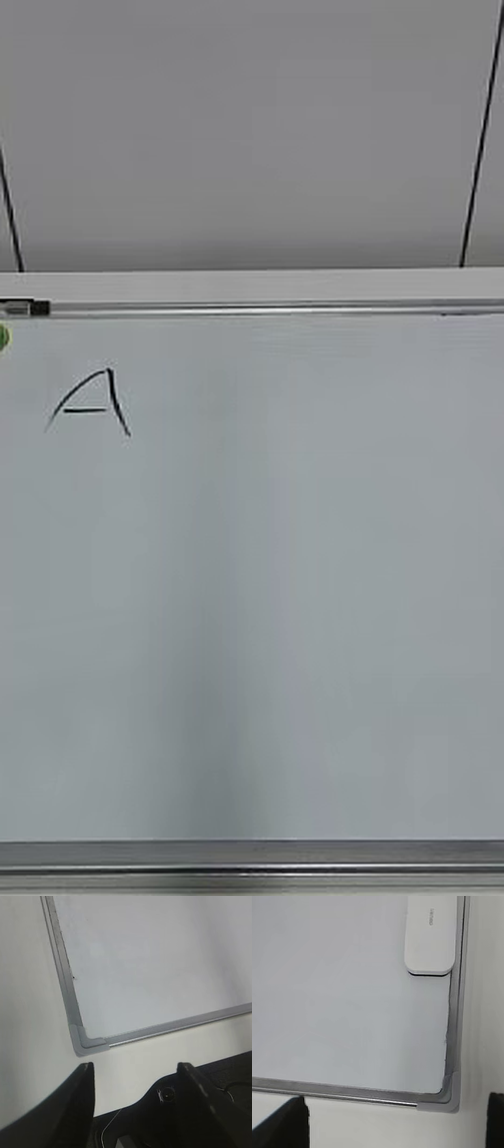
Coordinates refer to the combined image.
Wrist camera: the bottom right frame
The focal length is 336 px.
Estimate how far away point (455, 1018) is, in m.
0.406
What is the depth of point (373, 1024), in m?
0.415
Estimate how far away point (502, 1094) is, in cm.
38.7
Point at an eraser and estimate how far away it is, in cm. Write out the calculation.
Location: (432, 934)
Edge pixels: (405, 934), (455, 936)
Apparent span = √((455 − 405)² + (936 − 934)²) = 50 px
Real span ≈ 6.4 cm
Depth = focal length × real span ÷ apparent span = 336 × 6.4 ÷ 50 = 43.0 cm
